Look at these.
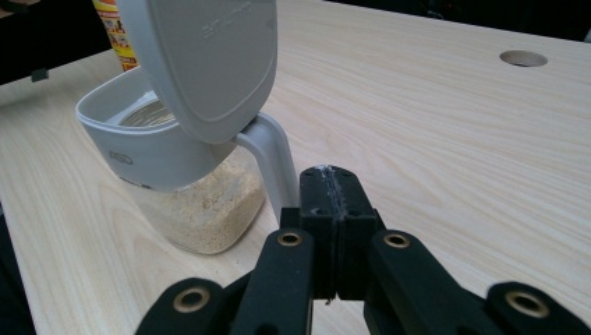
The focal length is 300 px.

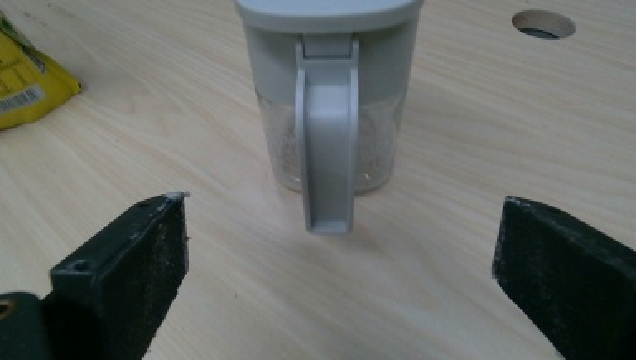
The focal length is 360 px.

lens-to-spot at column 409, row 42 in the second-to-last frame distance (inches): 16.9
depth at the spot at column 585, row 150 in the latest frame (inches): 8.9
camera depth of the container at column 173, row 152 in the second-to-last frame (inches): 5.6
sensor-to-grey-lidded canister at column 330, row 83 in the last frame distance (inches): 5.5
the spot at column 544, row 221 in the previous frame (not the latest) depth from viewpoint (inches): 7.8
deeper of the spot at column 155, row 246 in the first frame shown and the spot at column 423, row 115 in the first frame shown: spot at column 423, row 115 in the first frame shown
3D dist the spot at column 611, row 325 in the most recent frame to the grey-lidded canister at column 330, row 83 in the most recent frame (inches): 4.3
